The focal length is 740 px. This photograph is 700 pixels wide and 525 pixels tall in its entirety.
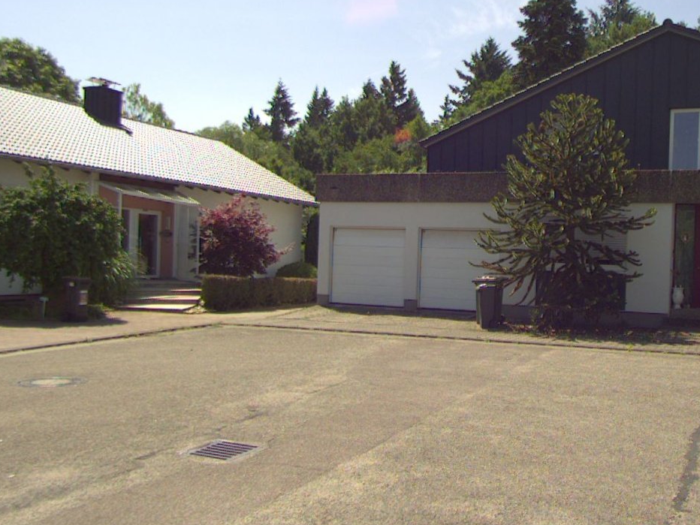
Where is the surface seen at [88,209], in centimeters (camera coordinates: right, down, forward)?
(-557, -108, 1671)

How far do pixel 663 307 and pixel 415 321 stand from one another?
19.7ft

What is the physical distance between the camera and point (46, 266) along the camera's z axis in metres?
16.2

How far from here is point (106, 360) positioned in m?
9.86

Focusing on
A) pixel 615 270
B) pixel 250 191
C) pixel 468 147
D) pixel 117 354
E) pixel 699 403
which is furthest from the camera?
pixel 250 191

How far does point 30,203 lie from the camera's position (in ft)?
53.7

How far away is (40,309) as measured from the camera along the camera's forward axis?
16282mm

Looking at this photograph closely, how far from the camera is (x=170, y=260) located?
24.4m

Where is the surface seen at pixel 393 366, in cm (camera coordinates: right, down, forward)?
(58, 132, 970)

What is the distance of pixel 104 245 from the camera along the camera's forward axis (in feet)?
56.8

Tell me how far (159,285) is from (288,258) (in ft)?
26.0

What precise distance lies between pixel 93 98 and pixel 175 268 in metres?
7.26

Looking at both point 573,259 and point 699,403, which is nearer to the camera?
point 699,403

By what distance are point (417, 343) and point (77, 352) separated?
5.12 meters

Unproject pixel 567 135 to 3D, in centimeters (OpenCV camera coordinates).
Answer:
(509, -285, 1682)

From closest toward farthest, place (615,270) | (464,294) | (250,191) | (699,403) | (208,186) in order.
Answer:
(699,403)
(615,270)
(464,294)
(208,186)
(250,191)

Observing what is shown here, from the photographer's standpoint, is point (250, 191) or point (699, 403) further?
point (250, 191)

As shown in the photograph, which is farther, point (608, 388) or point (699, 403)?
point (608, 388)

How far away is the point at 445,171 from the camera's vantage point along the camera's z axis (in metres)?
19.3

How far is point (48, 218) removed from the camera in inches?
633

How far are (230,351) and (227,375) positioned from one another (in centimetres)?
216

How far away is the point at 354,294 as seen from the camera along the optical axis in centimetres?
2088

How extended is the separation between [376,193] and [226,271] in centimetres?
457
